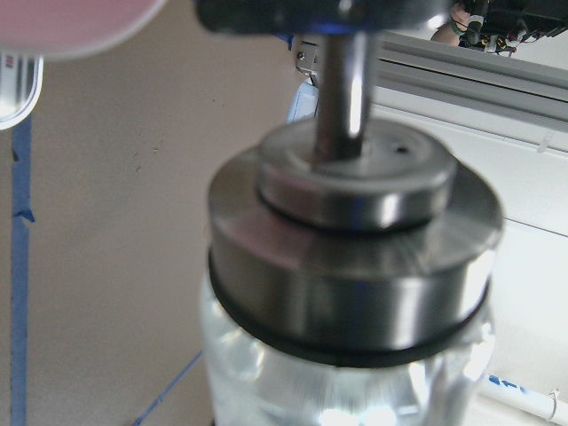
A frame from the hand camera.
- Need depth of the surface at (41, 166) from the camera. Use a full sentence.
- Looking through the camera, the surface at (41, 166) is about 207 millimeters away.
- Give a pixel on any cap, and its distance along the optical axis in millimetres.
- (356, 239), 210 millimeters
